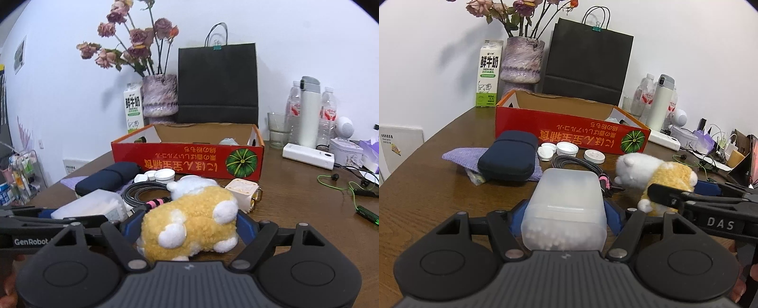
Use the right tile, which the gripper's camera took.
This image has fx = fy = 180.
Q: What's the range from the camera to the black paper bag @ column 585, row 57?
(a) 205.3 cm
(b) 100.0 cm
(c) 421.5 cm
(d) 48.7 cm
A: d
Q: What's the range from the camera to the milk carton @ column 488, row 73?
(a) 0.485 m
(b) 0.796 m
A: a
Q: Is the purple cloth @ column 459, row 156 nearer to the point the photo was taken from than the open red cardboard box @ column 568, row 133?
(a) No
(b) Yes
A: b
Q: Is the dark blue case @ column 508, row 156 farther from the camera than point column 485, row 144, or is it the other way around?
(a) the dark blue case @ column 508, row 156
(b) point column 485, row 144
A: b
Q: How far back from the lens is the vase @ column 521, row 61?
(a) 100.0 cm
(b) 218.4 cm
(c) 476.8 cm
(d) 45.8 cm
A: d
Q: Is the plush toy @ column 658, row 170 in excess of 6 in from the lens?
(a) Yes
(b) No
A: a
